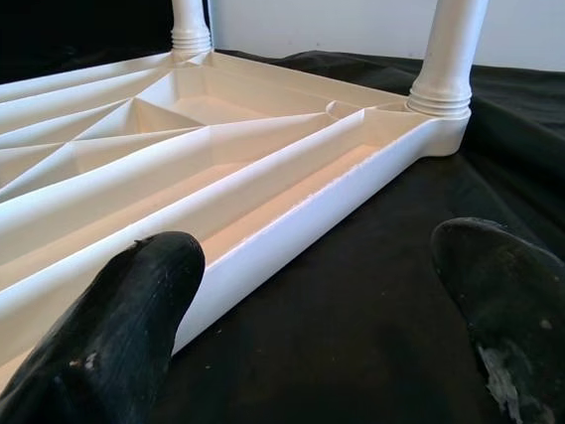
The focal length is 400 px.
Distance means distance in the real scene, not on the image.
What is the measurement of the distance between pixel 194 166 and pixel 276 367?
15.1 cm

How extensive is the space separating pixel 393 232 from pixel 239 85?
24.2 centimetres

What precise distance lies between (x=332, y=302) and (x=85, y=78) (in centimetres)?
36.0

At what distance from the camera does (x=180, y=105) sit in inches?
15.80

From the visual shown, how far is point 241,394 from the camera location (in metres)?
0.149

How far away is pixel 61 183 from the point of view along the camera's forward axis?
0.201 m

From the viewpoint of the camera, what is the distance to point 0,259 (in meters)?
0.191

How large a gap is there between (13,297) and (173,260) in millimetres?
84

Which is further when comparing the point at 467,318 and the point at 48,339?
the point at 467,318

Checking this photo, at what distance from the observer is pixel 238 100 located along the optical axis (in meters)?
0.404

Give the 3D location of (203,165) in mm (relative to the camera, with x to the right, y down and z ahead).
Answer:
(-54, -32, 270)

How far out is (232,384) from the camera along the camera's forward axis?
152 millimetres

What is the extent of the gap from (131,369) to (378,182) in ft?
0.681

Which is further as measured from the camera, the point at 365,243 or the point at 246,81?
the point at 246,81

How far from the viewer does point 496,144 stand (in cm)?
29.6

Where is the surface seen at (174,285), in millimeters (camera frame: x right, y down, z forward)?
(-23, 15, 85)

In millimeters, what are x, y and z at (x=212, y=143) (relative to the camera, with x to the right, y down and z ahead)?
(-47, -47, 272)

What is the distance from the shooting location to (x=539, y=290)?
6.8 centimetres

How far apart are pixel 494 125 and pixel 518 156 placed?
0.034 meters

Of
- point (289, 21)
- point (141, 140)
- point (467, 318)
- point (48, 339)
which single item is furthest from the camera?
point (289, 21)

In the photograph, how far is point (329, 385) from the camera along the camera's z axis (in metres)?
0.152

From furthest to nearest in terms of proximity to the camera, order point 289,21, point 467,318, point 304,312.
1. point 289,21
2. point 304,312
3. point 467,318
